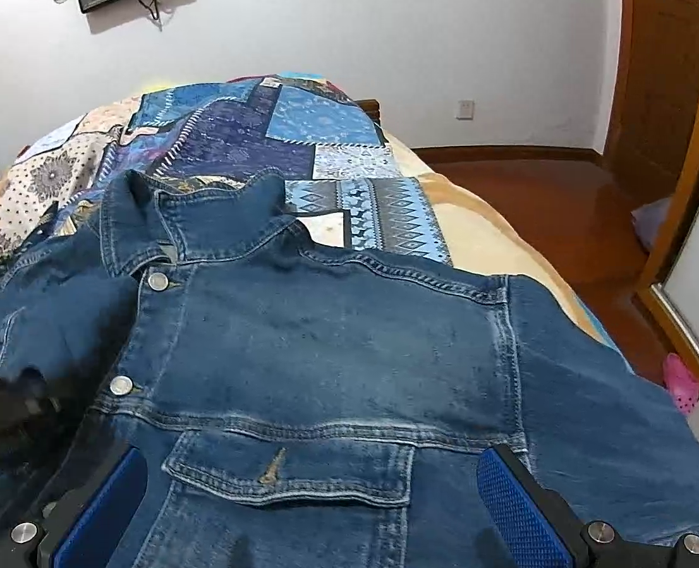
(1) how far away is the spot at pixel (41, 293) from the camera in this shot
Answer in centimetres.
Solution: 28.9
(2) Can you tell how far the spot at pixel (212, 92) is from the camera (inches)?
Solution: 27.0
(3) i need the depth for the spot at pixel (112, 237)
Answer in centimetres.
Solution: 30.0
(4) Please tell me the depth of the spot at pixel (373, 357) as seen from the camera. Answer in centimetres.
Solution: 24.0
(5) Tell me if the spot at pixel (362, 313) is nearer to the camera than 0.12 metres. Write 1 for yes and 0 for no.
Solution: 0
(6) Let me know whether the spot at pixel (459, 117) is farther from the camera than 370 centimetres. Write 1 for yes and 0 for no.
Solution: 0
